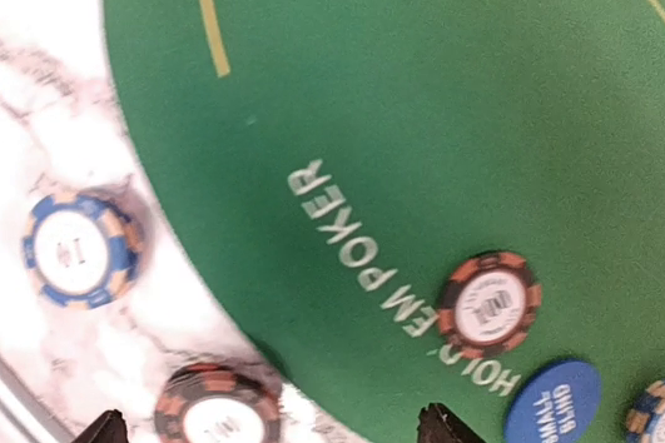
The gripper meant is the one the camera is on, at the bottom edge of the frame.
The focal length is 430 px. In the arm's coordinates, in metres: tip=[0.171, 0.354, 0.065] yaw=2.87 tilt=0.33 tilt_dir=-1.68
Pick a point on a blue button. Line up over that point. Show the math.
Blue button: pixel (554, 408)
Going straight down, the gripper lands at: (281, 349)
Gap right in the image ≈ 0.112 m
Gap up in the image ≈ -0.034 m
Image right, in the arm's axes = (cos(yaw), sin(yaw)) = (cos(2.87), sin(2.87)) = (-0.963, 0.268)
Image up, in the arm's axes = (-sin(yaw), cos(yaw)) = (-0.268, -0.963)
Move = gap right × image right + gap up × image up = 0.112 × (-0.963, 0.268) + (-0.034) × (-0.268, -0.963) = (-0.099, 0.063) m
Target = tip + move = (0.171, 0.354) + (-0.099, 0.063) = (0.072, 0.417) m
Distance to move = √((-0.099)² + 0.063²) = 0.117 m
Already lined up (within 0.02 m)? 0.117 ≥ 0.02, so no
